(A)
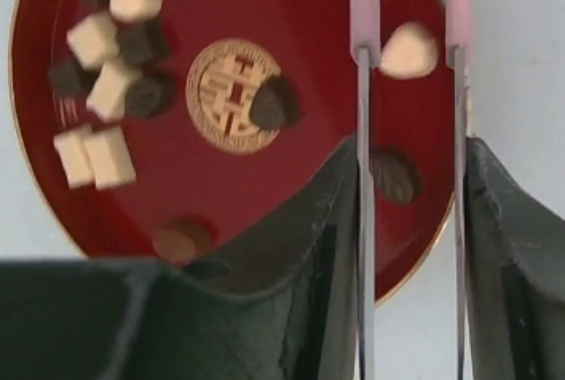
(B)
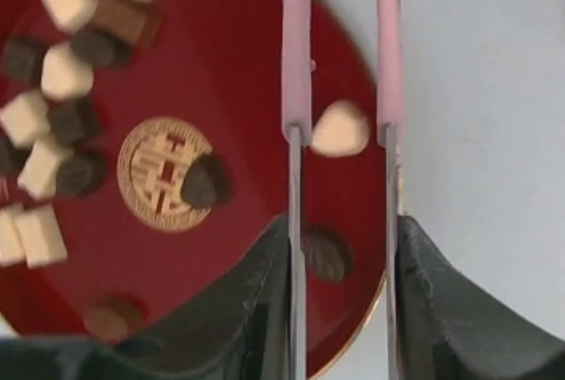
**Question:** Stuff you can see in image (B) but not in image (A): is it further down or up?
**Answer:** Up.

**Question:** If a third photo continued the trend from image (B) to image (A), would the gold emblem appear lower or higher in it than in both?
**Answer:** Higher.

